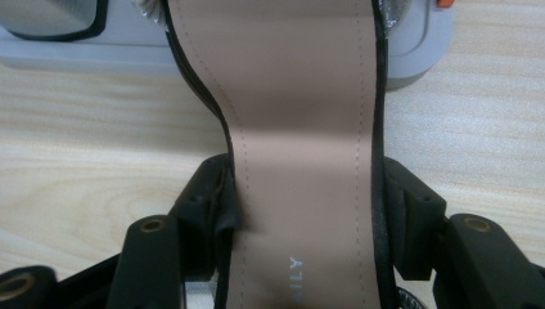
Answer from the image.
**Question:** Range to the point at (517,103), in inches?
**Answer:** around 4.5 inches

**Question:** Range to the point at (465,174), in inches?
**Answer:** around 4.6 inches

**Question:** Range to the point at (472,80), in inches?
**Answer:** around 4.6 inches

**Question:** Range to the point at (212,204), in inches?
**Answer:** around 2.9 inches

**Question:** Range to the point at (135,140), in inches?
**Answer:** around 5.5 inches

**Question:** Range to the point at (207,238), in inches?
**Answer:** around 2.8 inches

